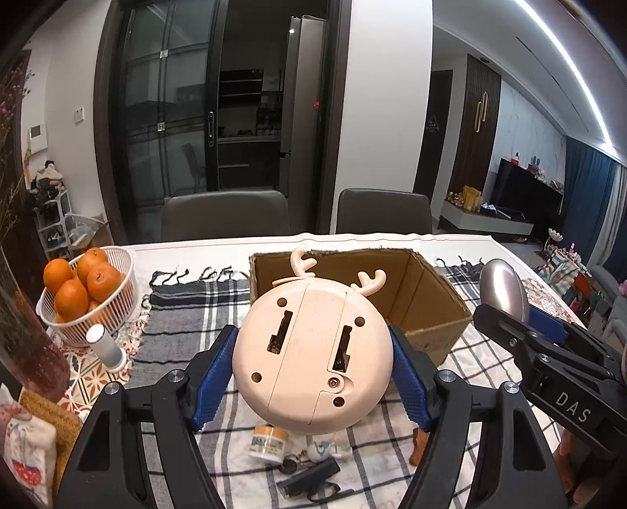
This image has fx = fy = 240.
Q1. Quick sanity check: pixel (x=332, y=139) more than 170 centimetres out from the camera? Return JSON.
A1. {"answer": false}

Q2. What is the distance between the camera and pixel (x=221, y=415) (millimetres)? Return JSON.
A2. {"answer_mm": 251}

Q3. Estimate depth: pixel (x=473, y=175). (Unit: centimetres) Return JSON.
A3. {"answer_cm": 235.4}

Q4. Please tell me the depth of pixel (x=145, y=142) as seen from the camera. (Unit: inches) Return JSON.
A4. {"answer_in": 43.4}

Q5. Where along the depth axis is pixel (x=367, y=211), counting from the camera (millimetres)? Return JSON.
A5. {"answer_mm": 742}

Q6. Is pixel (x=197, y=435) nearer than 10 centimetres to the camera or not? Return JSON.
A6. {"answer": false}

